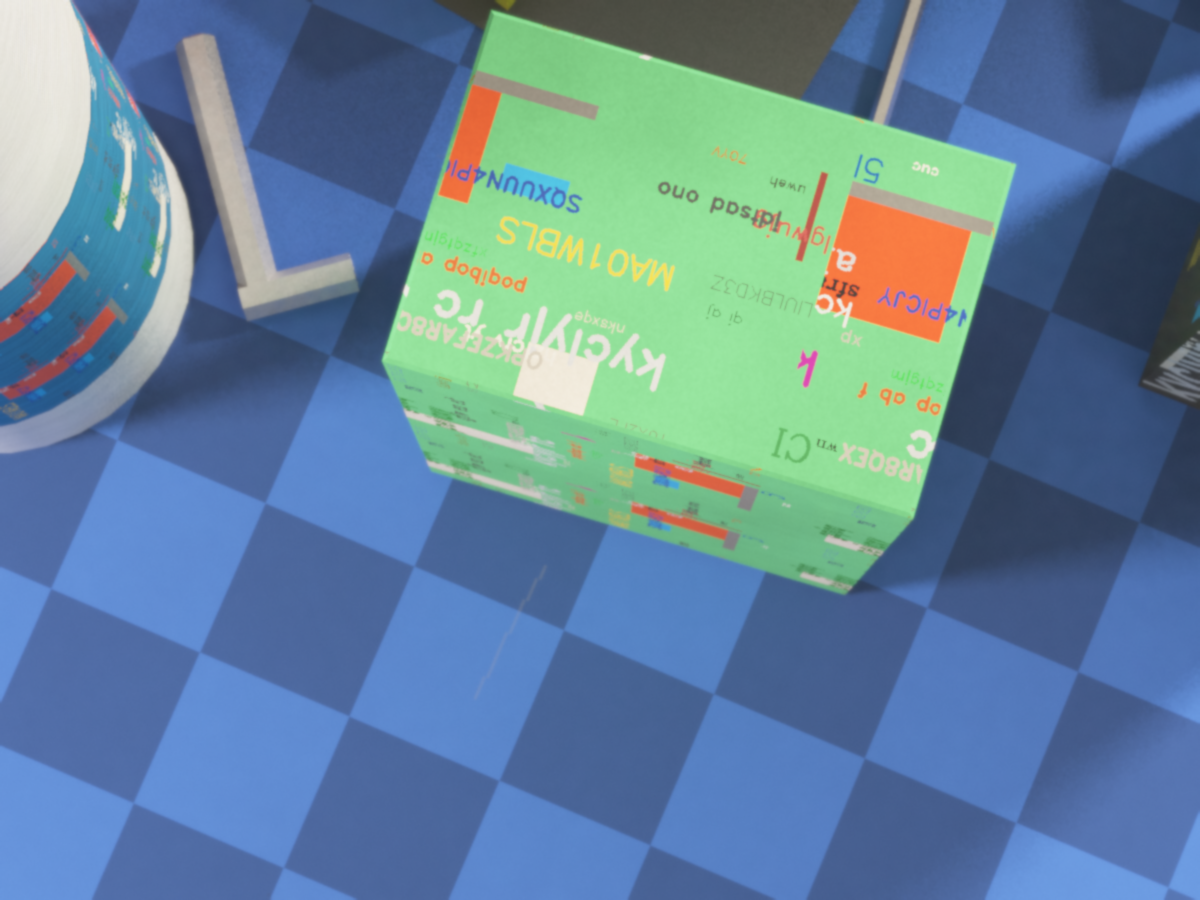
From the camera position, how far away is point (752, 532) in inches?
27.09

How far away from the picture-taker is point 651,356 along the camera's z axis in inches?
23.35

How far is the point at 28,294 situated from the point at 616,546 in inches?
6.98

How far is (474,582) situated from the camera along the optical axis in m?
0.759

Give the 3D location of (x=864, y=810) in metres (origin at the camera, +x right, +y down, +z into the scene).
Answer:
(0.057, 0.078, 0.753)

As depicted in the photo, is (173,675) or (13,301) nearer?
(13,301)

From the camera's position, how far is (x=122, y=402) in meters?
0.762

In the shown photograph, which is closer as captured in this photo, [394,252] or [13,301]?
[13,301]

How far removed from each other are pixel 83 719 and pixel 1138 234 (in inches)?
9.98

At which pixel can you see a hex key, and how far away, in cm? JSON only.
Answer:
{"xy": [242, 200], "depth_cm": 76.1}

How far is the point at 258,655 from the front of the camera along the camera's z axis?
0.758 m

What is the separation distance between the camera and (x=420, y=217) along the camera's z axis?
2.522 feet

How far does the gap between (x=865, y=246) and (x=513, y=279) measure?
0.060 metres

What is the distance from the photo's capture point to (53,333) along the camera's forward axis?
0.664m

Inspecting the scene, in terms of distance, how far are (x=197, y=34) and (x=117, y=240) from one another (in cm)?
11.2

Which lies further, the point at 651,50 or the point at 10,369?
the point at 651,50

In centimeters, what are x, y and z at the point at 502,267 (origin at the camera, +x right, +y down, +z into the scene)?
(-1.7, -3.1, 59.5)

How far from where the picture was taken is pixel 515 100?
0.598 meters
